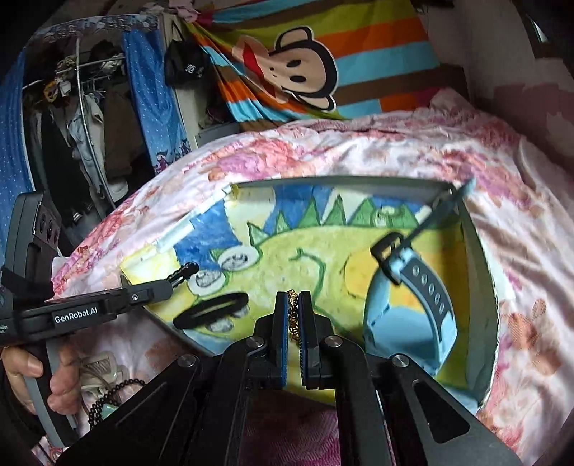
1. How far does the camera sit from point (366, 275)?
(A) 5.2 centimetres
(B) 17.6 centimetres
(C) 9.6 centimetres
(B)
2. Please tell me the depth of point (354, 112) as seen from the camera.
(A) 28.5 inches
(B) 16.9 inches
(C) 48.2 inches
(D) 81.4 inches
(C)
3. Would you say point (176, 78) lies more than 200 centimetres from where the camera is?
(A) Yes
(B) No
(B)
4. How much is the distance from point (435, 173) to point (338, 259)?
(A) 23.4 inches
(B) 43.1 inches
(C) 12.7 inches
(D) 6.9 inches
(C)
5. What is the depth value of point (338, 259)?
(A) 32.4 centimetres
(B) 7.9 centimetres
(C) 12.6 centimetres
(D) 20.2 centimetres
(D)
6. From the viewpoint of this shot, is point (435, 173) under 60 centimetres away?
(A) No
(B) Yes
(B)
